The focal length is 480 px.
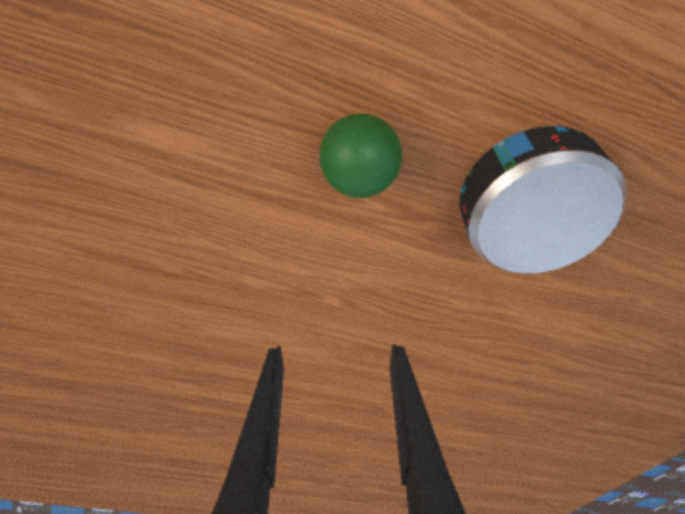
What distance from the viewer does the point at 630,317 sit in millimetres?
373

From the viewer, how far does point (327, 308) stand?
0.36 meters

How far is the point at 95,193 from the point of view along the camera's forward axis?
28.2 cm

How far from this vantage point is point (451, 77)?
240 mm

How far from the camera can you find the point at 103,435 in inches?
18.72

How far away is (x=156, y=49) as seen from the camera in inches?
8.95

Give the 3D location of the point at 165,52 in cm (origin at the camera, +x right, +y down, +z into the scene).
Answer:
(-8.4, -9.8, 22.8)

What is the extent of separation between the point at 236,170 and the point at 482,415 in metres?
0.35

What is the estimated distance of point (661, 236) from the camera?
31.6 cm

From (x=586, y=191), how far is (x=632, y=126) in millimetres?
52

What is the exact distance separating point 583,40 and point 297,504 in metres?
0.59

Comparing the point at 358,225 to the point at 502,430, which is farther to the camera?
the point at 502,430

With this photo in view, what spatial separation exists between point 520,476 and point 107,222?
535 millimetres

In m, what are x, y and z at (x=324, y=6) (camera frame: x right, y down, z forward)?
(-0.008, -0.114, 0.217)

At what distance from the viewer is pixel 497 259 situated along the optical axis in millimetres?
278
